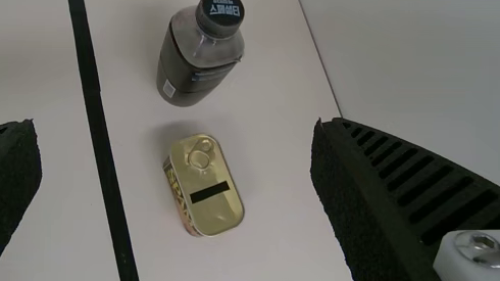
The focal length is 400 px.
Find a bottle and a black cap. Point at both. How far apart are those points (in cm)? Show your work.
Bottle: at (202, 48), depth ≈ 35.8 cm
Black cap: at (220, 10), depth ≈ 33.8 cm
Gap in the image plane ≈ 3.3 cm
Depth gap = 35.8 - 33.8 = 2.0 cm
Straight-line distance = √(gap in the image plane² + depth gap²) = √(3.3² + 2.0²) = 3.9 cm
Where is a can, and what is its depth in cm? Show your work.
Pixel: (209, 204)
Edge pixels: (184, 139), (220, 233)
Size in the image = √((220 - 184)² + (233 - 139)²) = 101 px
Actual size ≈ 9.9 cm
Distance = focal length · actual size / size in the image = 400 · 9.9 / 101 = 39.2 cm
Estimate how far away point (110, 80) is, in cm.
46.4
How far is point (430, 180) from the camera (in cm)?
8.2
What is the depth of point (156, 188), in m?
0.436
